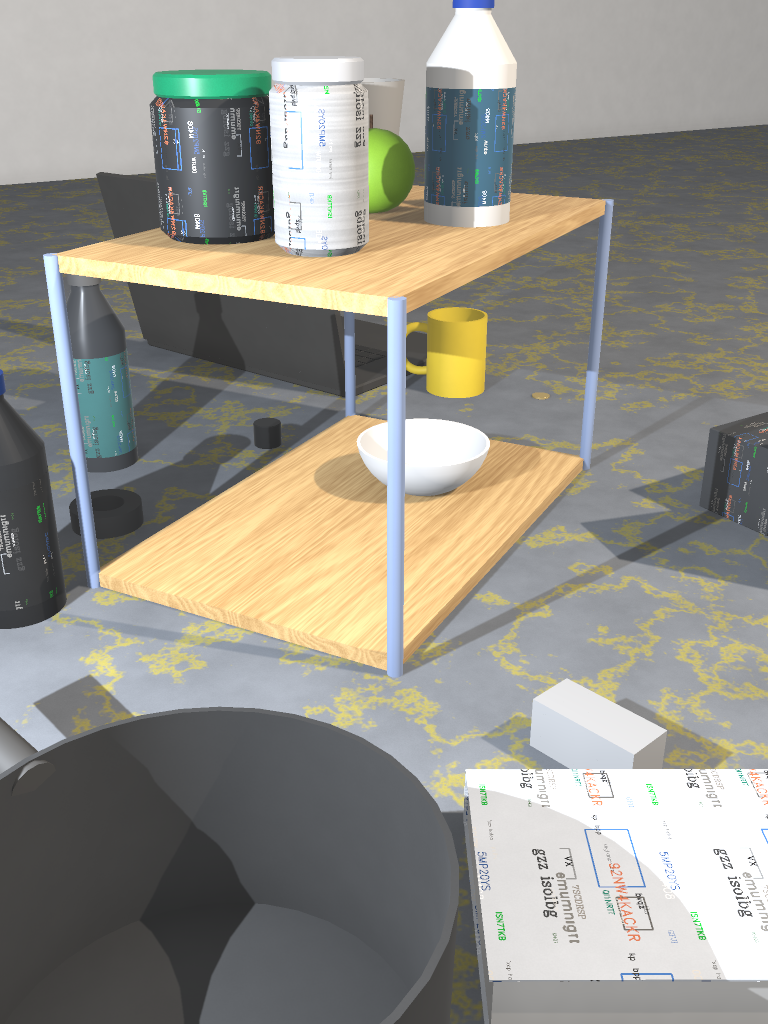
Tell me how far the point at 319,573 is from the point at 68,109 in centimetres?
238.0

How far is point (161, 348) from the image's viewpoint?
139.4 cm

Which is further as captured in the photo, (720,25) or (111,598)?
(720,25)

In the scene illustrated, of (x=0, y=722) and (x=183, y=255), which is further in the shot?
(x=183, y=255)

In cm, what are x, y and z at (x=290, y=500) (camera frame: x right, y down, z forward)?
(-8.2, -1.0, 92.9)

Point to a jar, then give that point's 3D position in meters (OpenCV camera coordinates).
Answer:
[320, 155], at (-0.040, -0.225, 0.668)

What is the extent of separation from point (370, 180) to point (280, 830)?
0.518 metres

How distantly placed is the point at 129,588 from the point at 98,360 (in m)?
0.271

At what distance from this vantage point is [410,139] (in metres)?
3.382

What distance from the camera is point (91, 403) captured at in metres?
0.985

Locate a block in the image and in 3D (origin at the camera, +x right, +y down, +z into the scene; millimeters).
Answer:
(593,731), at (117, 123, 593)

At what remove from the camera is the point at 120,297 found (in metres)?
1.647

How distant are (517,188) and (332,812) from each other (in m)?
2.438

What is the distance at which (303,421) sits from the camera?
3.750 ft

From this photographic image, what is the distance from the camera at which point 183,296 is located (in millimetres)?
1303

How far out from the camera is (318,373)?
1.220 m

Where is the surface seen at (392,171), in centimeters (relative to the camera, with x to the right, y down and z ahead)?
(0.7, -26.3, 81.8)

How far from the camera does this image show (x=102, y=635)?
74.8cm

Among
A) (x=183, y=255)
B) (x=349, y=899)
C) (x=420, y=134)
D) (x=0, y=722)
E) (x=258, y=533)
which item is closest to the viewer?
(x=0, y=722)
